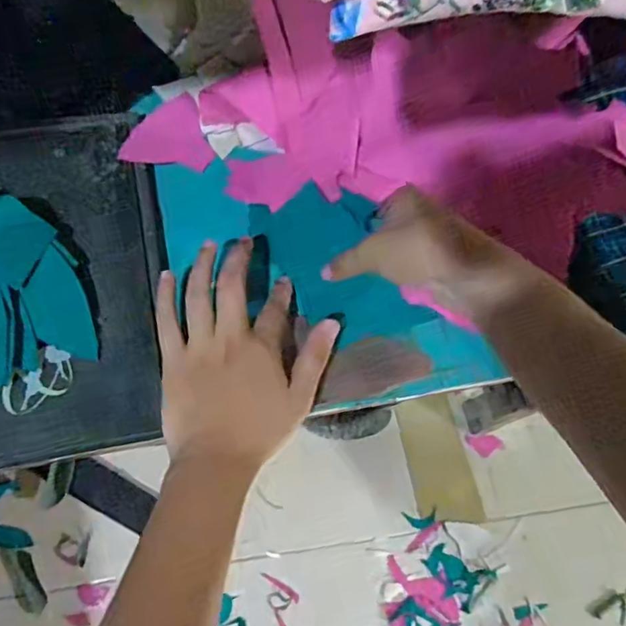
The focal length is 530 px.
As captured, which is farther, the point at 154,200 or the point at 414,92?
the point at 414,92

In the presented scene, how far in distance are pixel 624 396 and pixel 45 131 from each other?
393 millimetres

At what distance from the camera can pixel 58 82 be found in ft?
1.351

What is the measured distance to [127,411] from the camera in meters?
0.307

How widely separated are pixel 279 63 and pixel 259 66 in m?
0.015

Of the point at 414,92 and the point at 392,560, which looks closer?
the point at 414,92

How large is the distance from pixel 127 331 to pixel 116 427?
61mm

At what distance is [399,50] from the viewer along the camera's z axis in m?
0.429

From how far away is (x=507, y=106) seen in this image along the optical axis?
402mm

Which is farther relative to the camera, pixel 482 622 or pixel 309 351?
pixel 482 622

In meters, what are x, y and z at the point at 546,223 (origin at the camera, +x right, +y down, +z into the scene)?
(0.155, -0.059, 0.386)

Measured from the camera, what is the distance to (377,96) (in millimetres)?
433

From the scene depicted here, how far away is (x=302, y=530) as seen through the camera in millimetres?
876

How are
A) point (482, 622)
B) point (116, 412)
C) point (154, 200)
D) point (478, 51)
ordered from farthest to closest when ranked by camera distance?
point (482, 622) > point (478, 51) > point (154, 200) > point (116, 412)

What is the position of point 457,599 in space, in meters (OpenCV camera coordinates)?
(0.235, 0.476, 0.879)

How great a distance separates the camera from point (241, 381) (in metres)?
0.302

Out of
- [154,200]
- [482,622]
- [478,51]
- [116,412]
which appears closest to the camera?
[116,412]

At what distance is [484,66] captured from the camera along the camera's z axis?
410 millimetres

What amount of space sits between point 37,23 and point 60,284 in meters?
0.249

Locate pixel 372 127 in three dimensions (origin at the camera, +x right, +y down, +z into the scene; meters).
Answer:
(0.043, -0.142, 0.430)

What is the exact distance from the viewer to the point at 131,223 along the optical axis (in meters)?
0.362

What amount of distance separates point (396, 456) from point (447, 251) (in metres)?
0.737

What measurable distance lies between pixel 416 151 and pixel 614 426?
0.825ft
